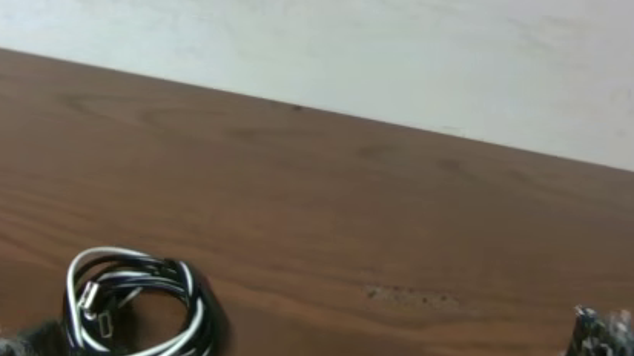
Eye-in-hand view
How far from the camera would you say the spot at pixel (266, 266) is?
14.2 inches

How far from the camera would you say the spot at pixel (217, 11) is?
22.4 inches

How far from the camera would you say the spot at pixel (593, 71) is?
22.1 inches

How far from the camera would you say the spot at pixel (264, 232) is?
15.4 inches

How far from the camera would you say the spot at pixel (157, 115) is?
21.1 inches

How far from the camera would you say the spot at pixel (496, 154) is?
22.9 inches

